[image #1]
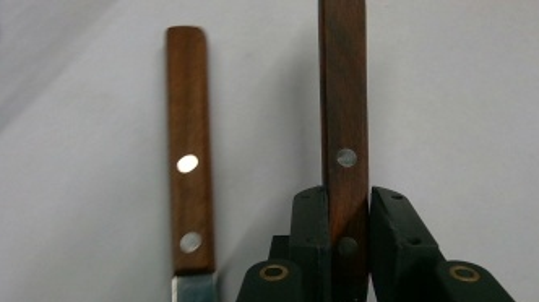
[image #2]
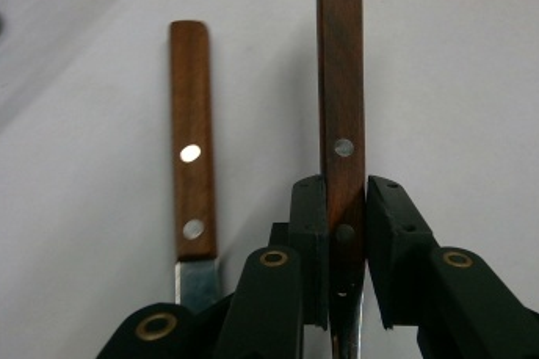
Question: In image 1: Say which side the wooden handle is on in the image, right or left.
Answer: Left.

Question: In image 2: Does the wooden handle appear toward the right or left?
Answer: Left.

